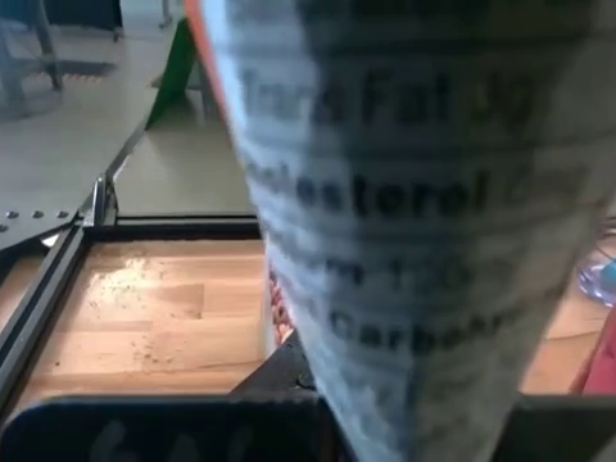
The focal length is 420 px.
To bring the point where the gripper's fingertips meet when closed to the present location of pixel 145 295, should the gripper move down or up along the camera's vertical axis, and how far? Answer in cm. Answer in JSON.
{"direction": "down", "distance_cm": 3.0}

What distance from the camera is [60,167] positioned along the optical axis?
2.252 meters

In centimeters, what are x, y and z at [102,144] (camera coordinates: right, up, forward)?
(-124.3, 52.3, 251.2)

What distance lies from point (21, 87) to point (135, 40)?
70.44 inches

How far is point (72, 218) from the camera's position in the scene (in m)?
0.360

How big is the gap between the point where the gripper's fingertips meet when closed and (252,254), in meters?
0.269

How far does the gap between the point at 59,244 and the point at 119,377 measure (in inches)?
5.44

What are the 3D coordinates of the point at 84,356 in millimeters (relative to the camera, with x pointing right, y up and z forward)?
(-150, -84, 276)

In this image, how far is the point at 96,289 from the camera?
12.83 inches

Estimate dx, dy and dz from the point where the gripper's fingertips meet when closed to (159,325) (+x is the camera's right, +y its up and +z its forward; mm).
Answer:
(-119, -48, 192)

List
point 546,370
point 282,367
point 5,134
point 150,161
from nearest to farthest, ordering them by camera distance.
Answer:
1. point 282,367
2. point 546,370
3. point 150,161
4. point 5,134

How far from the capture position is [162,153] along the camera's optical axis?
2429 mm

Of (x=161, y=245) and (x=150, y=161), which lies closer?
(x=161, y=245)

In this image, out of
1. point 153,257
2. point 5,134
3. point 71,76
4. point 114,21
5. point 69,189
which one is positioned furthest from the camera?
point 114,21

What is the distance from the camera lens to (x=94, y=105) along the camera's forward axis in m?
3.014

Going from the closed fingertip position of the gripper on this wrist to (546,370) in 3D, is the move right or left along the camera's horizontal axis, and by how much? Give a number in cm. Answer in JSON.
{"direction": "right", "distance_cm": 15.6}

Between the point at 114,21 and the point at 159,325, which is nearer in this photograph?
the point at 159,325

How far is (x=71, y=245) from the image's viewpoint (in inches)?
13.36

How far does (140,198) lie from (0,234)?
5.858 ft

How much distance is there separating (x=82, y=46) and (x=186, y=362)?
4.628 metres

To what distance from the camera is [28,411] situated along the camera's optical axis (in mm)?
35

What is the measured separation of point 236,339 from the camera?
29.5 cm

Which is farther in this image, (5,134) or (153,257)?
(5,134)

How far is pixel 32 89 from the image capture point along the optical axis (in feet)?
10.602

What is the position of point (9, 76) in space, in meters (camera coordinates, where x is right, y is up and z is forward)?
(-2.044, 1.059, 2.846)
